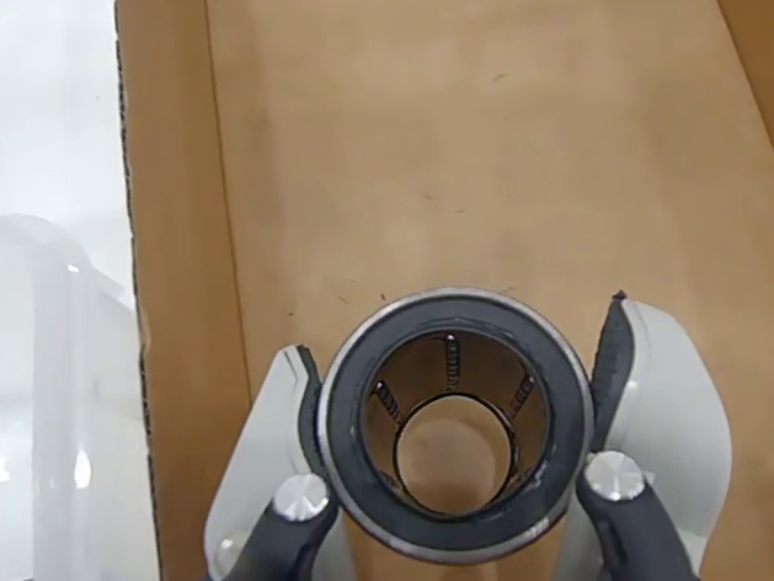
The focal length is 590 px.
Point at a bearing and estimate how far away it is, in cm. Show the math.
Pixel: (339, 433)
Edge pixels: (404, 555), (501, 297)
Apparent span = √((501 − 404)² + (555 − 297)²) = 276 px
Physical span ≈ 5.0 cm
Depth = focal length × physical span ÷ apparent span = 590 × 5.0 ÷ 276 = 10.7 cm
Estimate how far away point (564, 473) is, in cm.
10.5
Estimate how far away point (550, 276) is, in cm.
20.4
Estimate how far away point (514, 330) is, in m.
0.112
